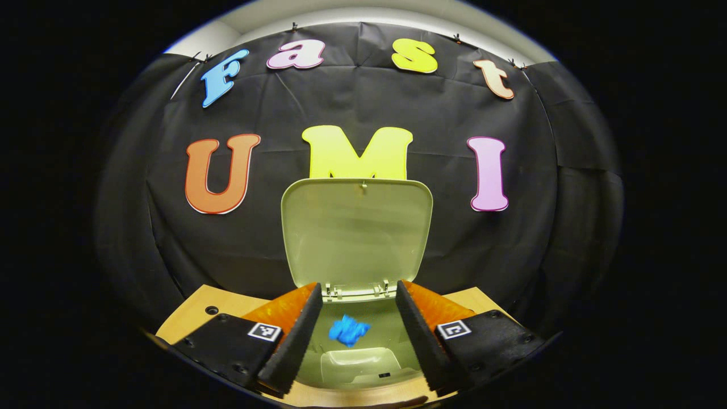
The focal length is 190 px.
The picture puts the spot at pixel (488,307) at a depth of 17.0 in.
The picture puts the spot at pixel (299,133) at a depth of 18.9 in.
The picture puts the spot at pixel (236,258) at a depth of 18.8 in.
The picture puts the spot at pixel (284,257) at a depth of 20.2 in.
